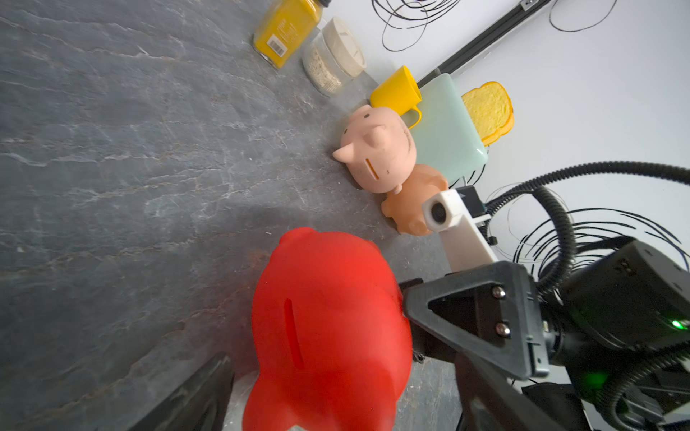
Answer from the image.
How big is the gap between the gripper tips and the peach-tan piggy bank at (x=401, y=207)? 12.2 inches
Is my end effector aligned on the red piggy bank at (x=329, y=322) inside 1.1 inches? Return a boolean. True
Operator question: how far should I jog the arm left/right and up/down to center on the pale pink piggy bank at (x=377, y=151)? Right by 1.8 inches, up by 0.7 inches
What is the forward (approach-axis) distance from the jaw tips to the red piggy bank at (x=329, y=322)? 0.9 inches
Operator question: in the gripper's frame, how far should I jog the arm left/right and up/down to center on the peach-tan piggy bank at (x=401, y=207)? Right by 3.7 inches, down by 2.8 inches
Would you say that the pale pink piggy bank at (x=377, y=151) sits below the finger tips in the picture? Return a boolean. False
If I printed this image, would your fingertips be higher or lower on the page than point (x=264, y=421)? Higher
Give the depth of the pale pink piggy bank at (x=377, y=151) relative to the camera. 12.4 inches
